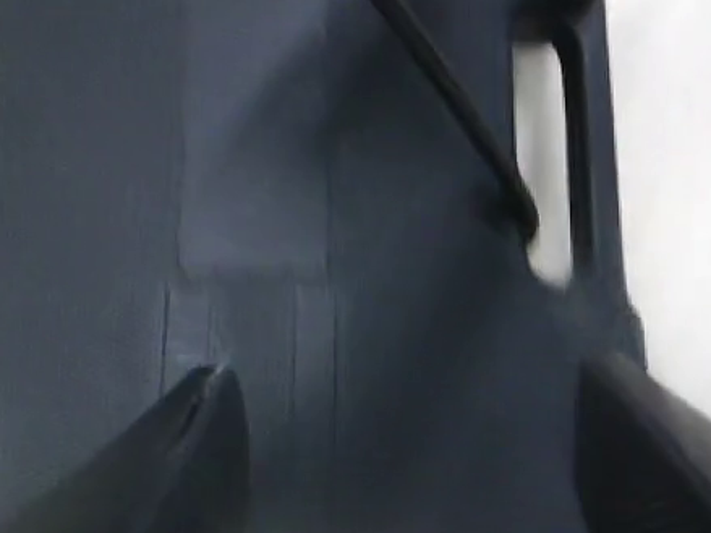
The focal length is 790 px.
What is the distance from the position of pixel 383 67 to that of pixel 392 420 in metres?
0.115

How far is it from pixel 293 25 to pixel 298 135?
0.039m

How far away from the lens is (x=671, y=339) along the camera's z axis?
31.8cm

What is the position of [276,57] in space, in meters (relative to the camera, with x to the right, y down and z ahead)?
(-0.026, -0.069, 0.263)

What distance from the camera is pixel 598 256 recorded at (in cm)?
26.1

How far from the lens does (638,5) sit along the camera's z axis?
14.11 inches

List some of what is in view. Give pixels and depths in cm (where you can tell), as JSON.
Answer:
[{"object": "cord", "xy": [441, 76]}, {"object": "case", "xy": [263, 216], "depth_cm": 25.1}]

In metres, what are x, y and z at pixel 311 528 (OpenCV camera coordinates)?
(-0.012, 0.075, 0.233)

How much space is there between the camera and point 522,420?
0.803ft

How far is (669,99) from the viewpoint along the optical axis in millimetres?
349

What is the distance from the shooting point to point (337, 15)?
267 millimetres

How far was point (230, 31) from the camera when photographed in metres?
0.263

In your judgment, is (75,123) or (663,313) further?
(663,313)

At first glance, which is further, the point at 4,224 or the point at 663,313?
the point at 663,313

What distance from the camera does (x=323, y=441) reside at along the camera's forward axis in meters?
0.238

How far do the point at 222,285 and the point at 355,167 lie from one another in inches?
2.22

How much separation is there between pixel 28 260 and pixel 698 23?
0.301 m
